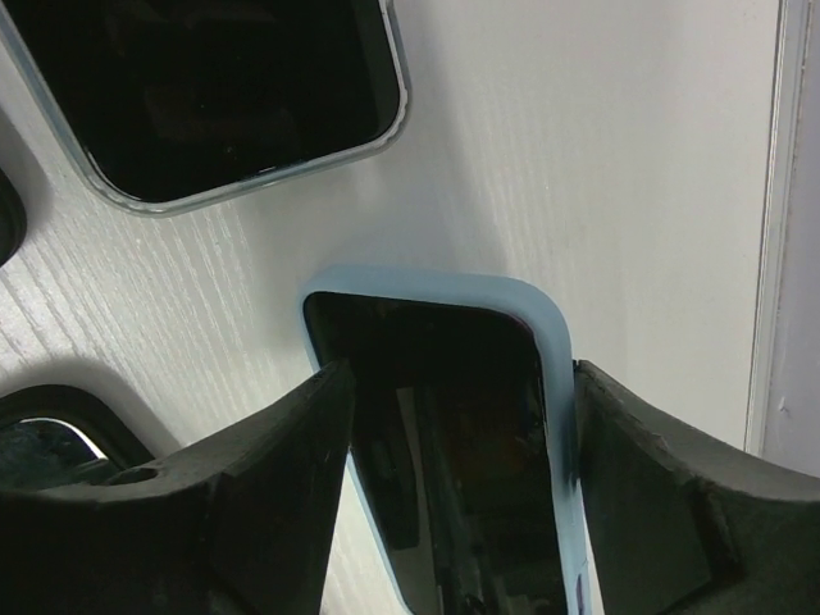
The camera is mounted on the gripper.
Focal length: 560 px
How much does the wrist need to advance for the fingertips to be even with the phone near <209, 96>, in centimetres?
about 2.9 cm
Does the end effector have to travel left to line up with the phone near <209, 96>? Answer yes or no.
yes
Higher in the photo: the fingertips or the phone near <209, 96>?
the phone near <209, 96>
